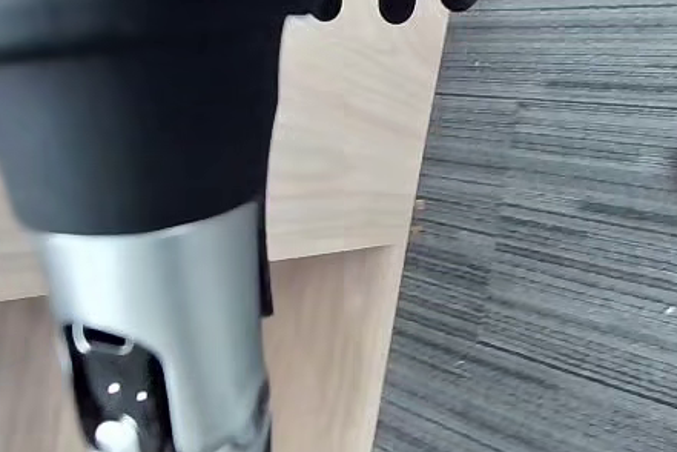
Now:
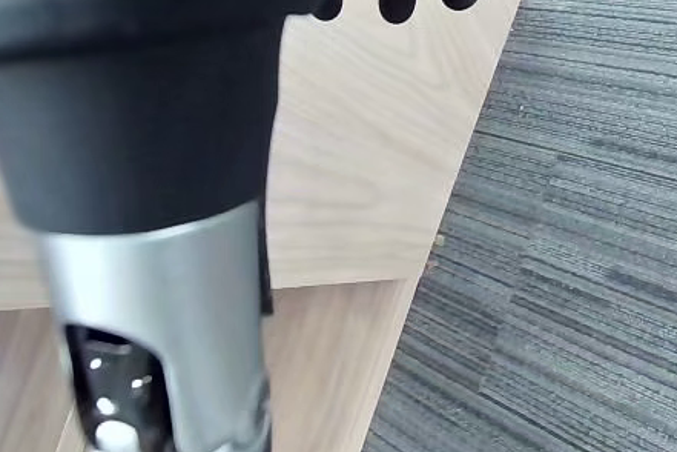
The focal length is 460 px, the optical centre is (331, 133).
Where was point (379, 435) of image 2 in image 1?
[392, 402]
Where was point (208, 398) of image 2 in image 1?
on the gripper
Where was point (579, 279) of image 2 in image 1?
[555, 215]
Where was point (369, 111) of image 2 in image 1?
[320, 82]
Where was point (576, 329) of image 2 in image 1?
[559, 264]
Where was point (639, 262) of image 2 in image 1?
[607, 189]
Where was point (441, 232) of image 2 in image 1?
[420, 197]
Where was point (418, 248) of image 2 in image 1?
[398, 214]
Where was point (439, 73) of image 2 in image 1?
[388, 38]
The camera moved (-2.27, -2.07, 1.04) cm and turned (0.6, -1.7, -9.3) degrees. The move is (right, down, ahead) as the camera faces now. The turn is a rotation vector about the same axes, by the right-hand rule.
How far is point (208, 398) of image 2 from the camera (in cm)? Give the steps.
Same point in image 1: it moves with the camera, so can't triangulate
Depth by eye ≈ 5.5 cm
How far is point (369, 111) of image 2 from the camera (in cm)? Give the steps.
Same point in image 1: (320, 82)
Lens distortion: small
Without the rotation = (320, 82) rotated by (-0.6, 1.7, 9.3) degrees = (342, 87)
Disparity in x = 342 − 369 = -27 px
Pixels from centre = 342 − 331 = 11 px
Depth = (focal length × move right − pixels from centre × move ahead) ÷ disparity = (460 × (-2.27) − 11 × 1.04) ÷ (-27) = (-1044.2 − 11.44) ÷ (-27) = -1055.64 ÷ (-27) = 39.1 cm
